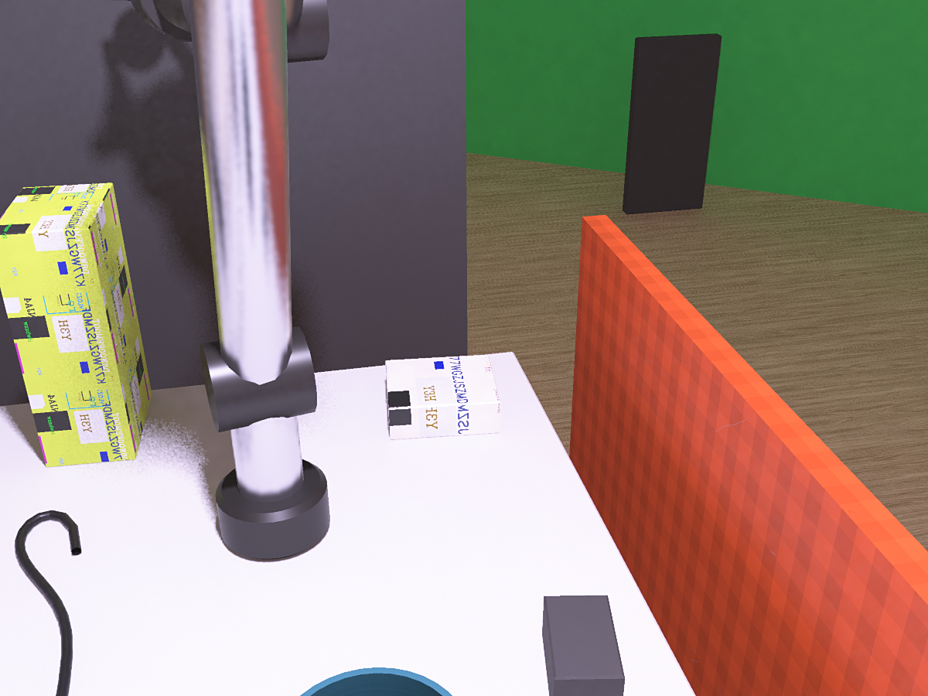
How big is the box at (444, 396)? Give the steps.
Actual size ≈ 8.1 cm
Edges: (387, 400), (498, 393)
Size in the image = sqrt((498 - 387)^2 + (400 - 393)^2) = 111 px
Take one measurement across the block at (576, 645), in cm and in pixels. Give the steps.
Actual size ≈ 3.7 cm
Edges: (544, 646), (618, 645)
Size in the image = sqrt((618 - 544)^2 + (646 - 645)^2) = 74 px
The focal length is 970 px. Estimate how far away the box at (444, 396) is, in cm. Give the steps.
Distance from the camera = focal length * actual size / size in the image = 970 * 8.1 / 111 = 70.8 cm
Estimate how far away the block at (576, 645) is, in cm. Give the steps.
Distance from the camera = focal length * actual size / size in the image = 970 * 3.7 / 74 = 48.5 cm
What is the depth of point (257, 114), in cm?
41.9
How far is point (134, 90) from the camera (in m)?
0.889
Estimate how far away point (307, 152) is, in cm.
94.8
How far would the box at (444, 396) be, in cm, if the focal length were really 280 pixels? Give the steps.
Distance from the camera = focal length * actual size / size in the image = 280 * 8.1 / 111 = 20.4 cm
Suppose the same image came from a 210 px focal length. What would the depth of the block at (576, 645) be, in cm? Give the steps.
Distance from the camera = focal length * actual size / size in the image = 210 * 3.7 / 74 = 10.5 cm
